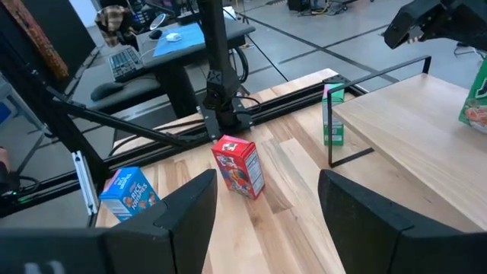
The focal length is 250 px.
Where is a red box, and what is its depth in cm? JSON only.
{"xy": [233, 151], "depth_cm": 44.3}
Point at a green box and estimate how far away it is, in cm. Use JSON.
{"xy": [472, 117], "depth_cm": 31.8}
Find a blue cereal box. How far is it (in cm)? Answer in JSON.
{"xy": [129, 195], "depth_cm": 44.1}
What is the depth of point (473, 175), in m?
0.275
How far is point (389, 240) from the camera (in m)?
0.061
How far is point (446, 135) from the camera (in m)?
0.329
